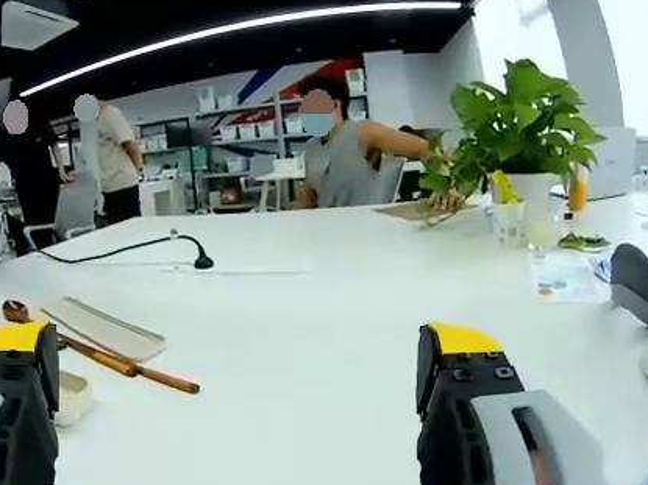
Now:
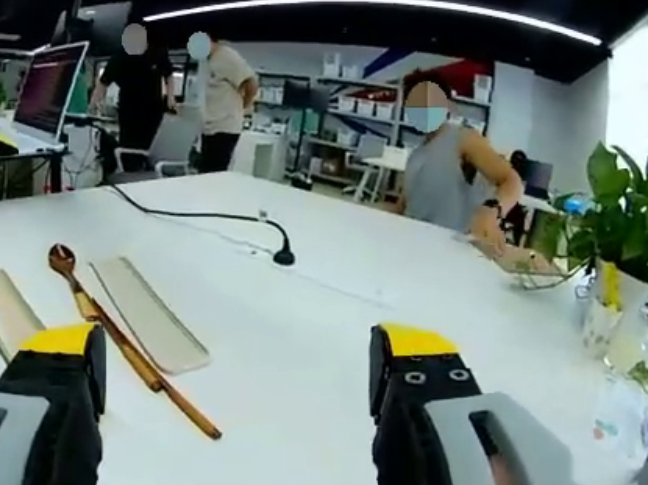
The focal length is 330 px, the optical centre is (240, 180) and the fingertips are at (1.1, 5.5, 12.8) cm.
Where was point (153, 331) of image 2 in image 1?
[114, 338]
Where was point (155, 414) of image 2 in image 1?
[134, 392]
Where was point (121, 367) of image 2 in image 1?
[95, 368]
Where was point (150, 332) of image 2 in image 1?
[112, 340]
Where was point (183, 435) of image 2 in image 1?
[164, 400]
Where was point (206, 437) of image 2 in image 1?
[186, 394]
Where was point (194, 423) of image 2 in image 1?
[172, 387]
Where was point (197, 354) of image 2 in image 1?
[154, 343]
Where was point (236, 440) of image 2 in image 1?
[212, 389]
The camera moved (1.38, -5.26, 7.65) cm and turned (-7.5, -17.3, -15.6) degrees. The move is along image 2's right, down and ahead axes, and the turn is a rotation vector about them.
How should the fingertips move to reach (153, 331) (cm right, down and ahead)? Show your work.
In image 1: (114, 338)
Lens distortion: large, but it mostly cancels out here
Without the rotation = (114, 338) rotated by (7.5, 17.3, 15.6) degrees = (194, 257)
Shift in y = 257 − 331 = -74 px
Pixels from centre = 257 − 180 = 77 px
Depth = (focal length × move down − pixels from centre × move ahead) / shift = (330 × (-5.26) − 77 × 7.65) / (-74) = (-1735.8 − 589.05) / (-74) = -2324.85 / (-74) = 31.4 cm
Right of the camera ≈ -9.2 cm
Down from the camera ≈ 15.9 cm
From the fingertips = (right, down, depth) − fingertips = (-9.2, 15.9, 31.4) − (1.1, 5.5, 12.8) = (-10.3, 10.4, 18.6) cm
Would the fingertips close on that exact spot? no
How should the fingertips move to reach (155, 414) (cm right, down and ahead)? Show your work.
In image 1: (134, 392)
Lens distortion: too large to triangulate
Estimated depth ≈ 20.7 cm
Right of the camera ≈ -6.8 cm
Down from the camera ≈ 18.6 cm
From the fingertips = (right, down, depth) − fingertips = (-6.8, 18.6, 20.7) − (1.1, 5.5, 12.8) = (-7.9, 13.1, 7.9) cm
Would the fingertips close on that exact spot? no
